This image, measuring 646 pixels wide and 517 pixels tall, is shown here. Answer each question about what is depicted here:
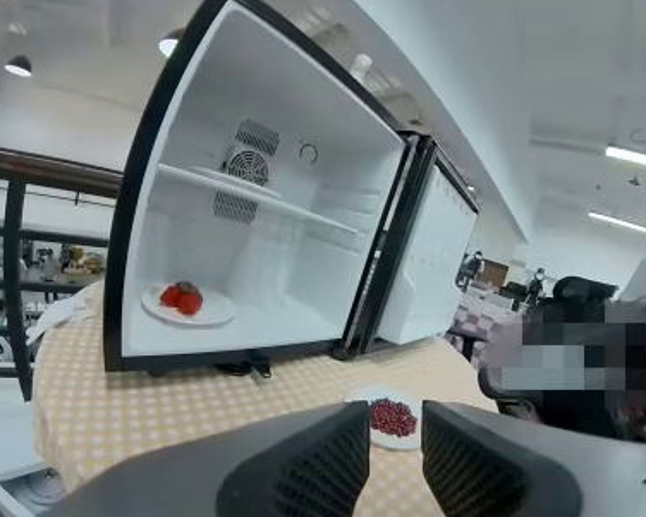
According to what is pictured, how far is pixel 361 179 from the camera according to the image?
537 mm

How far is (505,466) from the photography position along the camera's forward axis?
0.157 ft

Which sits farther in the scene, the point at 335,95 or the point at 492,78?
the point at 492,78

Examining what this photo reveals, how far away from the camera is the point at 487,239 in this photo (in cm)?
450.3

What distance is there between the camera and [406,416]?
363mm

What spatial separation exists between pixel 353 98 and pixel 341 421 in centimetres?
42.9

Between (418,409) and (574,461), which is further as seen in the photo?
(418,409)

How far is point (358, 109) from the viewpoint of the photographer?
404 millimetres

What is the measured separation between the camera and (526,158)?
10.217 feet

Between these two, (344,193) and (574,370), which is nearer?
(574,370)

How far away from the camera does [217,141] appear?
0.477 meters

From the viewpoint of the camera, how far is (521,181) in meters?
3.234

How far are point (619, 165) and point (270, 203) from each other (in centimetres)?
484.7

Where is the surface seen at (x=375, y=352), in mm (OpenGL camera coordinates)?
(120, -230, -595)

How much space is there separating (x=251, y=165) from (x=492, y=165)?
294.6 centimetres

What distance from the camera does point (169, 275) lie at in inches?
19.21

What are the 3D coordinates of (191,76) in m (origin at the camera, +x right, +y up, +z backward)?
(-0.150, 0.193, -0.252)

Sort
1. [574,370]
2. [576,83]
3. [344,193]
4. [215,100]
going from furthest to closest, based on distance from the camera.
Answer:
[576,83]
[344,193]
[215,100]
[574,370]

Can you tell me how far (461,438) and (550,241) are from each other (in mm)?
5973

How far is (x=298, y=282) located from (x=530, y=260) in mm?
5572

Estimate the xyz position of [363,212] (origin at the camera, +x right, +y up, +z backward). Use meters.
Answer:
(0.079, 0.095, -0.521)

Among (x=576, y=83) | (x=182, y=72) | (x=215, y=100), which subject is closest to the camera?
(x=182, y=72)

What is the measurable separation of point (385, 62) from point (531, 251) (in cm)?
487.5
